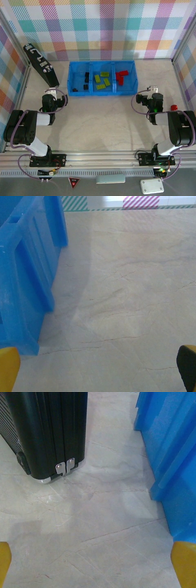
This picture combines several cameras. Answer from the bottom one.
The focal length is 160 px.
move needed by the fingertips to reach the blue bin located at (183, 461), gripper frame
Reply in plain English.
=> About 2.9 inches to the right, 1.5 inches up and 2.1 inches forward.
